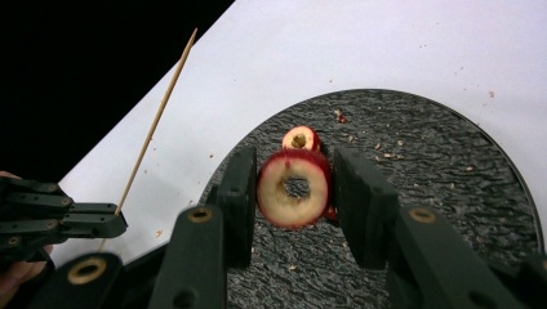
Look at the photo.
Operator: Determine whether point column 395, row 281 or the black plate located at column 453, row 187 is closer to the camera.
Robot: point column 395, row 281
